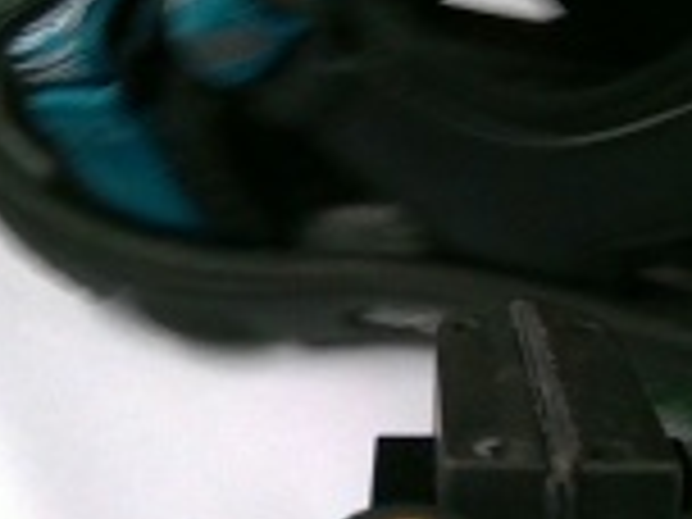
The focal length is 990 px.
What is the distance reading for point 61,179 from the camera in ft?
0.602

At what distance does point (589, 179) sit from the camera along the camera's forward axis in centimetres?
12.2

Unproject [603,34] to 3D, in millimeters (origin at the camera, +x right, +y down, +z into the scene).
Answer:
(42, -37, 161)

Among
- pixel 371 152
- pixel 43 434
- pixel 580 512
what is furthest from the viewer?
pixel 43 434

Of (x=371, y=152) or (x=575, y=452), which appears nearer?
(x=575, y=452)

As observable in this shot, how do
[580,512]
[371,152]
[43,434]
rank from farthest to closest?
[43,434], [371,152], [580,512]

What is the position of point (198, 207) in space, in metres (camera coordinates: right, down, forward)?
(-0.025, -0.009, 0.171)

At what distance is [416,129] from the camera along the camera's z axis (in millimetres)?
126

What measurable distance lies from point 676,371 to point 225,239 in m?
0.079

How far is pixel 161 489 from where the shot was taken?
0.175 m

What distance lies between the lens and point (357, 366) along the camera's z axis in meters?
0.182

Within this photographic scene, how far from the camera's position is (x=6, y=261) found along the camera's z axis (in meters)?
0.221

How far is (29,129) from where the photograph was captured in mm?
189

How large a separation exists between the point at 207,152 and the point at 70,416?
61 mm

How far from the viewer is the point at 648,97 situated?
0.113m

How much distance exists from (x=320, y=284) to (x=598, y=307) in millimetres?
47

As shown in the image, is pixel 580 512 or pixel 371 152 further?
pixel 371 152

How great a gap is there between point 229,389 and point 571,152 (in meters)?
0.091

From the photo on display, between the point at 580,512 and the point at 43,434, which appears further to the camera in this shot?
the point at 43,434

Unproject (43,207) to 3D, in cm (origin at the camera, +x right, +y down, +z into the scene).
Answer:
(-5.4, -0.9, 18.4)

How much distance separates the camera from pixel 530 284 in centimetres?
15.2

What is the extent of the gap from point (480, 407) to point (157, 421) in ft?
0.375

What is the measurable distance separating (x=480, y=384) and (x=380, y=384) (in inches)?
3.70
